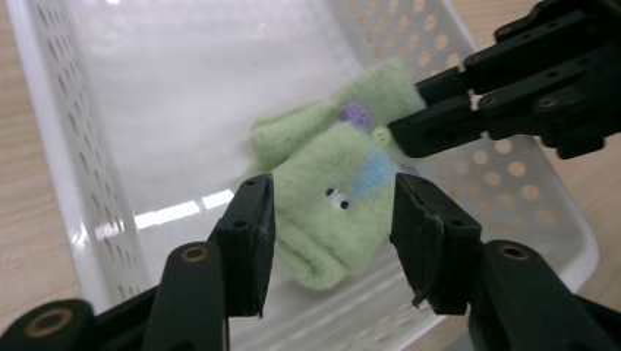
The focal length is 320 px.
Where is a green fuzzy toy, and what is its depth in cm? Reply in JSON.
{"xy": [333, 157], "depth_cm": 15.5}
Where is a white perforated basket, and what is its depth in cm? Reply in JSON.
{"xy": [155, 75], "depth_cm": 19.9}
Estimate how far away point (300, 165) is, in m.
0.15
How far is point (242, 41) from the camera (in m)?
0.23
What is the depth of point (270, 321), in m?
0.17
